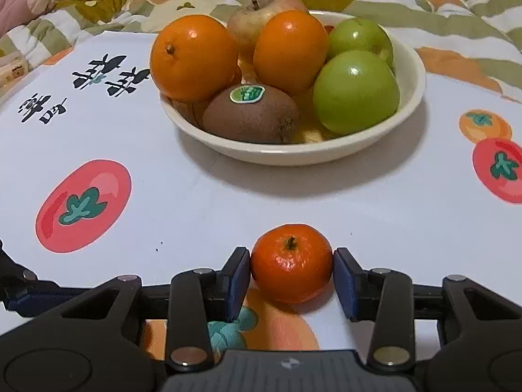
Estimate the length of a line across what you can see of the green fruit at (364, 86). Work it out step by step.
Actual span ≈ 5.4 cm
Edges: (314, 106), (393, 75)
Span in the image = sqrt((393 - 314)^2 + (106 - 75)^2) = 85 px
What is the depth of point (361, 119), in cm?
20.5
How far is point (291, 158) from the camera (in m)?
0.19
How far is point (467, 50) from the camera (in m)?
0.61
